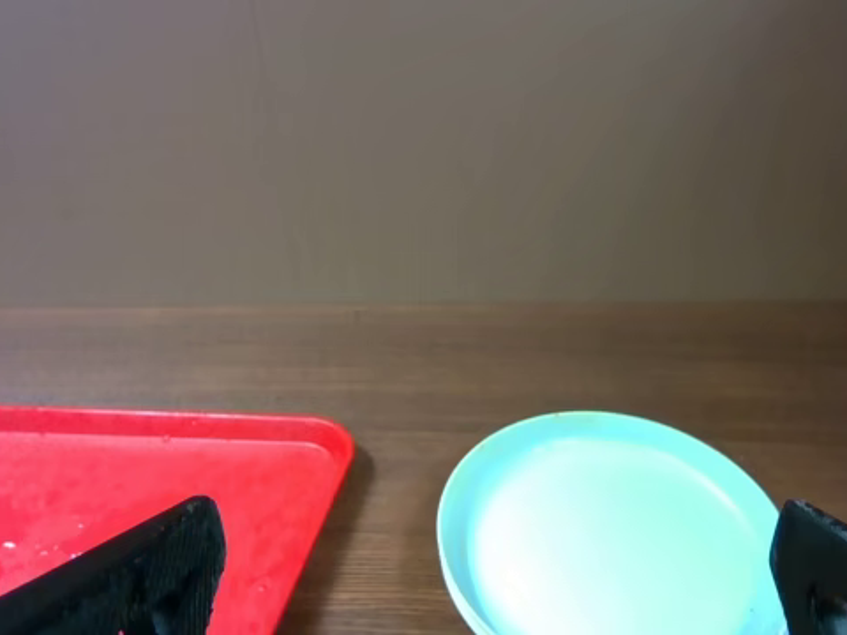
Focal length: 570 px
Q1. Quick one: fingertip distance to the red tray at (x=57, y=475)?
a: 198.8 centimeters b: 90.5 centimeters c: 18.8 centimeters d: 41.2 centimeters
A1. d

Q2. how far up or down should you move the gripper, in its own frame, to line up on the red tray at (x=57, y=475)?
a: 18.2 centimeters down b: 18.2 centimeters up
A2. a

